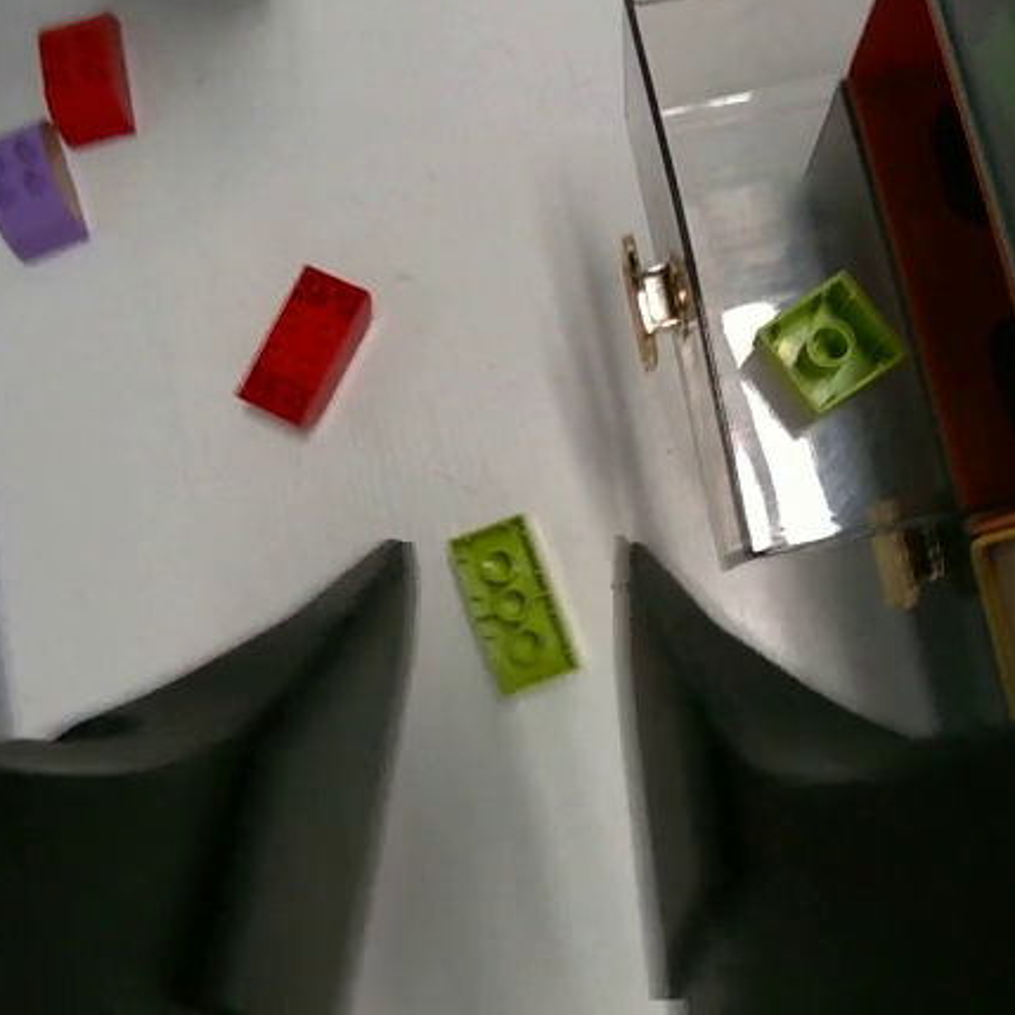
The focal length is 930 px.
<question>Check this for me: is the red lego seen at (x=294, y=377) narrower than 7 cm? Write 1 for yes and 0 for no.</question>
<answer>1</answer>
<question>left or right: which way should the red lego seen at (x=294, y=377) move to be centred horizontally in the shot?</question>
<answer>right</answer>
